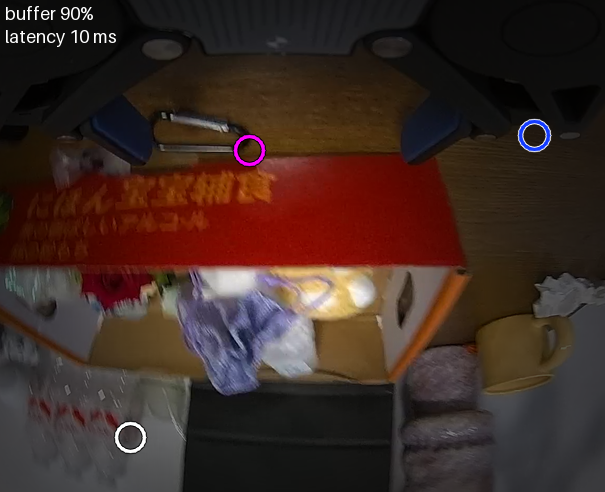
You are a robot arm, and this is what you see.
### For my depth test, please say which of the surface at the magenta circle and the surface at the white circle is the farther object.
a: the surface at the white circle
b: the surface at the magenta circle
a: the surface at the white circle

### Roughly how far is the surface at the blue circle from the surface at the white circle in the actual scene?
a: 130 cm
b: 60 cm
b: 60 cm

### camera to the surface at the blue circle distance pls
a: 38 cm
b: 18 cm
b: 18 cm

